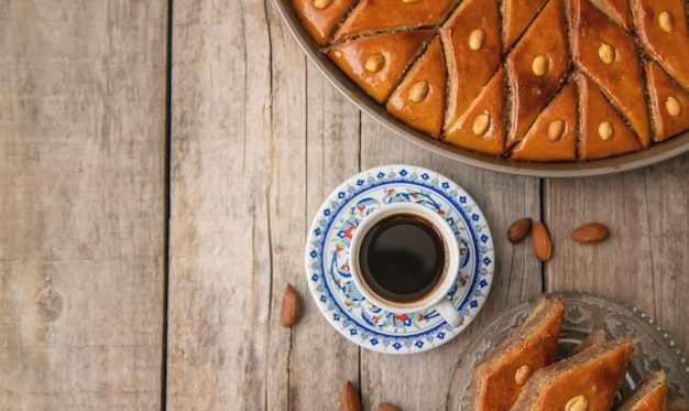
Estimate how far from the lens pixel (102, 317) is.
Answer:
0.699 m.
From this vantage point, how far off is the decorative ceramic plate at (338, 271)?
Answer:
0.675 m.
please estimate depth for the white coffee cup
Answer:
0.663 m.
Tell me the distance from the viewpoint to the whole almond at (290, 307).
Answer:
0.683 m.
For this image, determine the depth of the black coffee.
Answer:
0.663 m.
